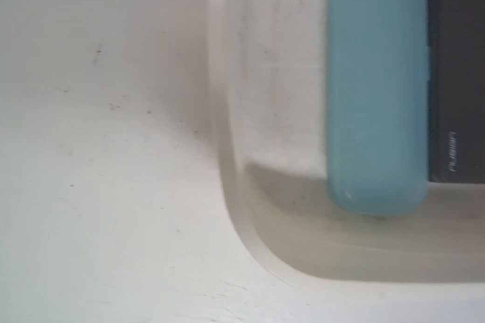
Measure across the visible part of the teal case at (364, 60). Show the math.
True span: about 7.9 cm
Edge pixels: (327, 60), (427, 61)
Span in pixels = sqrt((427 - 327)^2 + (61 - 60)^2) = 100 px
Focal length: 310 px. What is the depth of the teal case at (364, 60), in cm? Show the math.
Distance = focal length * true span / span in pixels = 310 * 7.9 / 100 = 24.5 cm
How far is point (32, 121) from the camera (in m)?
0.217
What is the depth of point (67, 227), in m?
0.218
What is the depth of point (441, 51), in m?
0.239
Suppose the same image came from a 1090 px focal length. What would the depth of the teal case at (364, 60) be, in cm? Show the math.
Distance = focal length * true span / span in pixels = 1090 * 7.9 / 100 = 86.1 cm
